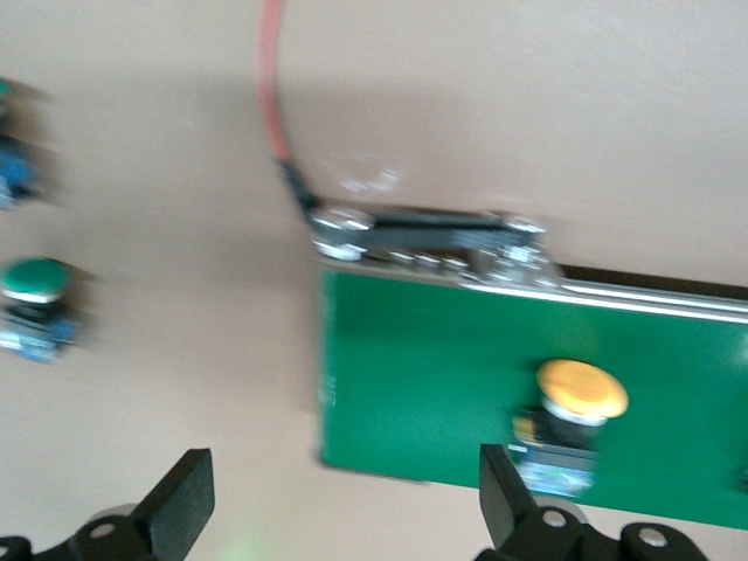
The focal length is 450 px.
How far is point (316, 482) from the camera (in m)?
0.42
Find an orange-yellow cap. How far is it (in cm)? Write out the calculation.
Pixel: (577, 386)
Edges: (573, 411), (593, 366)
Span in pixels = sqrt((593 - 573)**2 + (411 - 366)**2) = 49 px
Actual span ~ 2.8 cm
Depth = focal length * actual span / span in pixels = 450 * 2.8 / 49 = 25.7 cm
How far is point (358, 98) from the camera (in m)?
0.27
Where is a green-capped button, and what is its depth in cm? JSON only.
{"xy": [40, 279], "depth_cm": 32.7}
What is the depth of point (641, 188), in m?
0.27
